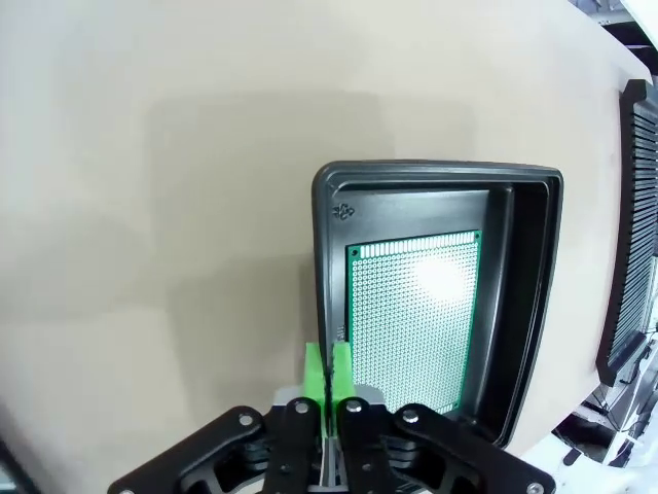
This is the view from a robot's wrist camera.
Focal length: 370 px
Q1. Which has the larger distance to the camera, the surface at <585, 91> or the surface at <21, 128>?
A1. the surface at <585, 91>

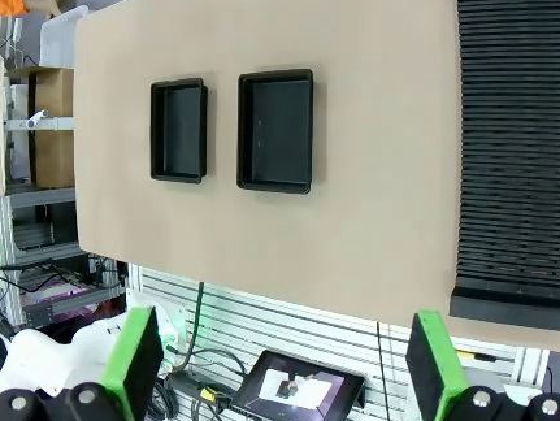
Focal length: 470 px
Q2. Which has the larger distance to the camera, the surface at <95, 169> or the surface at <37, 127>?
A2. the surface at <37, 127>

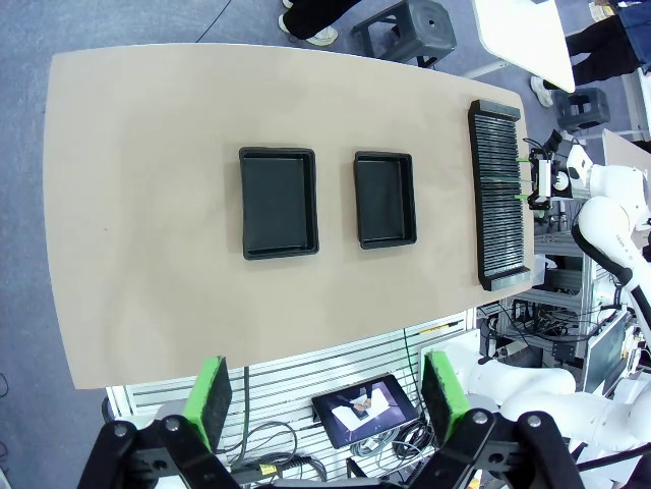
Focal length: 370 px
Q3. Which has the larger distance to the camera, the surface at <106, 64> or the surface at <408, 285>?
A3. the surface at <408, 285>

